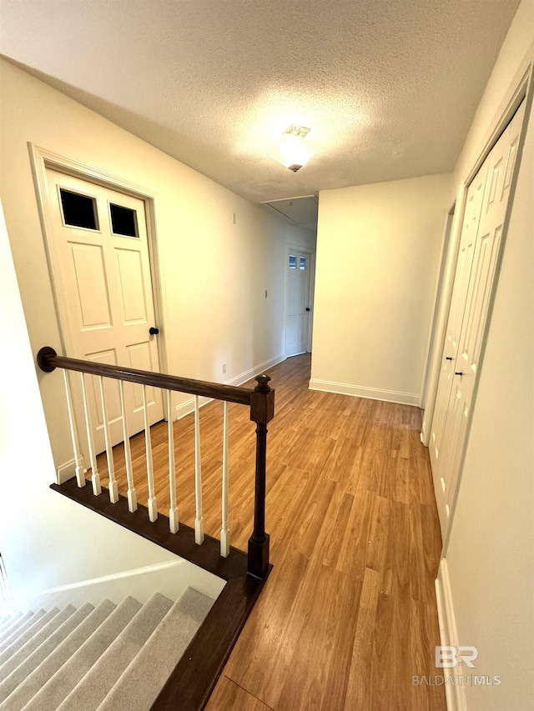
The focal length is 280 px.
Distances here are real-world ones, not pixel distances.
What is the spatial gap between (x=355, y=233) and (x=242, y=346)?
2036mm

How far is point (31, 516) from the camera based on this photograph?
2.08 metres

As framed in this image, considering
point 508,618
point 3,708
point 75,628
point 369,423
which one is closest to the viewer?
point 508,618

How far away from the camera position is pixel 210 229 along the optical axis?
315 centimetres

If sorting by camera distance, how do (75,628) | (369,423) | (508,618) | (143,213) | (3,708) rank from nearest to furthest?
(508,618) → (3,708) → (75,628) → (143,213) → (369,423)

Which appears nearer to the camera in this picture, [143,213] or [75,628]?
[75,628]

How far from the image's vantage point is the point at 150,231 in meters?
2.49

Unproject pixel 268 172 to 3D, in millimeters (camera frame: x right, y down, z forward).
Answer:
(13, -1840, 2834)

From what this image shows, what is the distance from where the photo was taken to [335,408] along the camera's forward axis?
3.27 m

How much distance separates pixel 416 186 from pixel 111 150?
2833 millimetres

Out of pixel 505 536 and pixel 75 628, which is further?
pixel 75 628

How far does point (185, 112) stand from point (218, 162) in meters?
0.76

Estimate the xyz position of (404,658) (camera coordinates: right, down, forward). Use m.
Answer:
(0.53, 1.16, 1.08)

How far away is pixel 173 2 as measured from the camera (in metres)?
1.17

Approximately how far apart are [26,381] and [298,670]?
2.07 m

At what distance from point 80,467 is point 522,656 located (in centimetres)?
225

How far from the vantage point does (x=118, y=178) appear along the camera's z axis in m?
2.12

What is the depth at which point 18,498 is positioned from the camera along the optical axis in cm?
209

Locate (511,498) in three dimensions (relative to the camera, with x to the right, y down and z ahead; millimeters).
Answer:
(641, 376, 737)

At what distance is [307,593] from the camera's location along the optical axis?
1308 mm

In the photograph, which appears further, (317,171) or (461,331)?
(317,171)

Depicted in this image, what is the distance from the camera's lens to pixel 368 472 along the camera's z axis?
2158 millimetres

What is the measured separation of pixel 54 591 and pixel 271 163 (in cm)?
394
